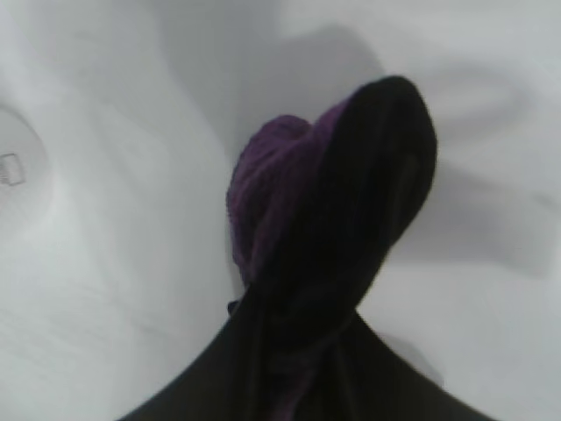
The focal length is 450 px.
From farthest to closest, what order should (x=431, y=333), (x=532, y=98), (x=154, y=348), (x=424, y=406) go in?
(x=154, y=348) > (x=431, y=333) > (x=532, y=98) > (x=424, y=406)

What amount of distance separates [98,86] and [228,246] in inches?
2.93

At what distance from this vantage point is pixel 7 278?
20.8 cm

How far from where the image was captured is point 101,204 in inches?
7.03

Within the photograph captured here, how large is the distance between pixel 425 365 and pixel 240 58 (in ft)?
0.381

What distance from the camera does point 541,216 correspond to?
124 millimetres

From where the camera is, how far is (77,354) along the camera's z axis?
0.206 meters

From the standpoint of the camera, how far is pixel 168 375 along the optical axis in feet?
0.629

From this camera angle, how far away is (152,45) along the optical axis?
152 millimetres

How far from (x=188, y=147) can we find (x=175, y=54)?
31 millimetres

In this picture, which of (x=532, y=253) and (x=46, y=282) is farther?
(x=46, y=282)

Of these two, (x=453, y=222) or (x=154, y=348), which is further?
(x=154, y=348)

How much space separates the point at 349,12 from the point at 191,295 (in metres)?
0.115

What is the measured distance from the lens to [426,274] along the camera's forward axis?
140mm

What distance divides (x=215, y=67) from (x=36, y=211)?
10.5cm

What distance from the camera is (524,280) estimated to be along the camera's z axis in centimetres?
13.1

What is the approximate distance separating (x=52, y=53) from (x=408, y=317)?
15.7cm

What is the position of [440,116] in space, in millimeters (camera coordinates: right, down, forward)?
(44, -24, 126)

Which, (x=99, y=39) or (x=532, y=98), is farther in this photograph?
(x=99, y=39)

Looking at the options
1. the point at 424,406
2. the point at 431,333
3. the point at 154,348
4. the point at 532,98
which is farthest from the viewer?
the point at 154,348

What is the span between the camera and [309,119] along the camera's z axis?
5.49 inches

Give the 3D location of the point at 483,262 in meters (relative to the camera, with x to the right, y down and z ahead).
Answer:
(0.059, 0.018, 0.133)

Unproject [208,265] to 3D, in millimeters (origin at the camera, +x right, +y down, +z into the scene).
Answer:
(-28, 24, 169)
